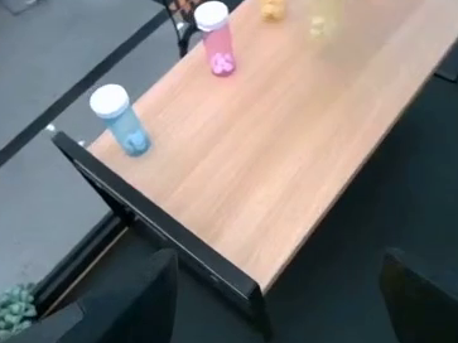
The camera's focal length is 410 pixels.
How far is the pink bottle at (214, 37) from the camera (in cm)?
34.5
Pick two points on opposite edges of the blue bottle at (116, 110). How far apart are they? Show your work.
Actual size ≈ 6.4 cm
Opposite edges: (99, 87), (147, 151)
Size in pixels = √((147 − 99)² + (151 − 87)²) = 80 px
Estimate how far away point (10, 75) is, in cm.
186.0
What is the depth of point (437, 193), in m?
0.451
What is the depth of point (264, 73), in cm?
36.6
